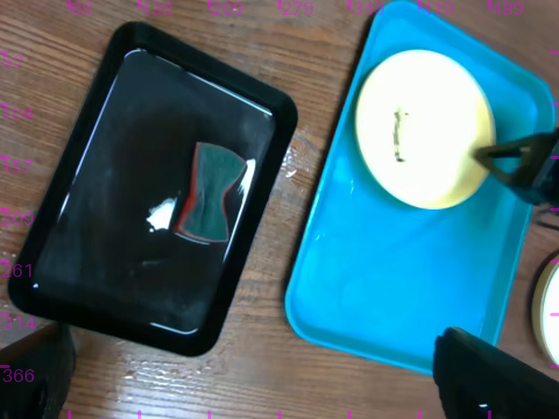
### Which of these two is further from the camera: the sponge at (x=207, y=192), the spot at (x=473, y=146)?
The spot at (x=473, y=146)

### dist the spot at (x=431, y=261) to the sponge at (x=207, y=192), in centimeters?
29.2 cm

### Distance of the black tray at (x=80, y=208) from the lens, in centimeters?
34.2 cm

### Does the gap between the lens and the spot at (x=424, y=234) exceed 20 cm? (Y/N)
Y

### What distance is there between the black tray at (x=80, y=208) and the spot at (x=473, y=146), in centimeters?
45.4 cm

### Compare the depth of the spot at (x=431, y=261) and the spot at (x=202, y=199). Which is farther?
The spot at (x=431, y=261)

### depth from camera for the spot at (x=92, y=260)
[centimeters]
34.6 cm

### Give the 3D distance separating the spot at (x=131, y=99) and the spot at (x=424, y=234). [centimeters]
37.0 cm

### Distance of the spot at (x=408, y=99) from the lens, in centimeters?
46.0 cm

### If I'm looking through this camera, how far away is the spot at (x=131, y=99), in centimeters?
35.7 cm

